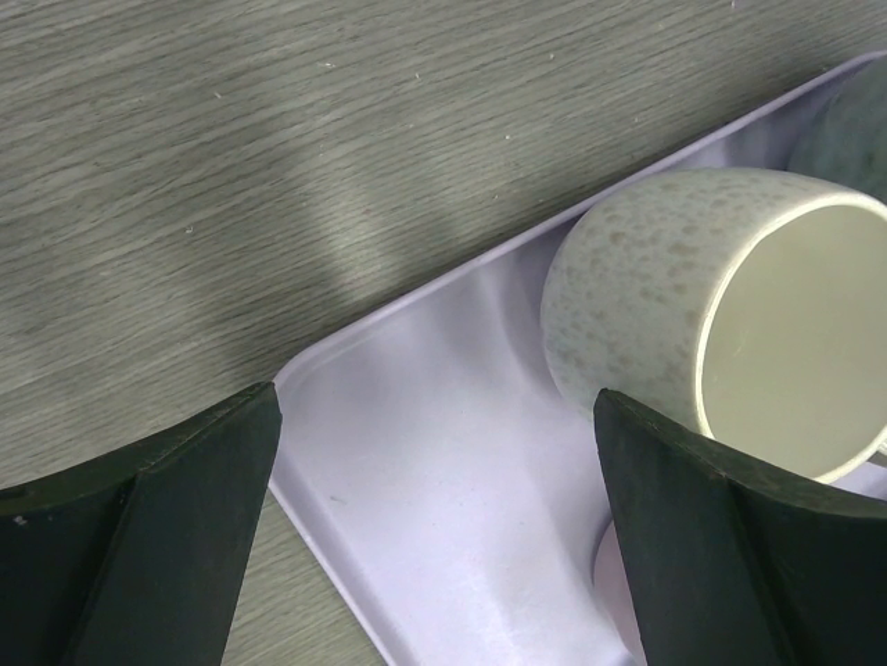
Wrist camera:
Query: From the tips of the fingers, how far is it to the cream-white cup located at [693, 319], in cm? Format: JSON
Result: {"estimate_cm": 6.8}
